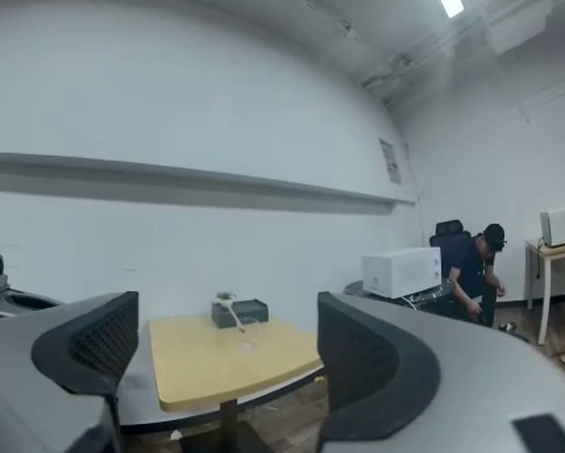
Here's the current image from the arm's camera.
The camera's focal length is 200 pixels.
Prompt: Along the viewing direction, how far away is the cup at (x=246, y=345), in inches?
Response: 27.8 in

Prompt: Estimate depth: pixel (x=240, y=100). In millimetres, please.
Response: 1062 mm

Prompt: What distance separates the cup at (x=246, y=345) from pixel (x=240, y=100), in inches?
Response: 50.7 in

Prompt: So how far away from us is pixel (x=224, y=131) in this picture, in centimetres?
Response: 97.3 cm

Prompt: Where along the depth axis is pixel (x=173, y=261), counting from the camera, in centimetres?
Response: 90.1 cm

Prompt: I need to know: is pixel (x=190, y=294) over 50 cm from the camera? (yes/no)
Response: yes

